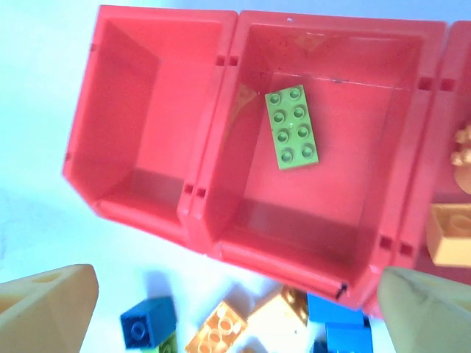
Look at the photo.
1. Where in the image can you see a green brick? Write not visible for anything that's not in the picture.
[294, 126]
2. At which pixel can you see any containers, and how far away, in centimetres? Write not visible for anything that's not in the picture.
[221, 147], 19 centimeters
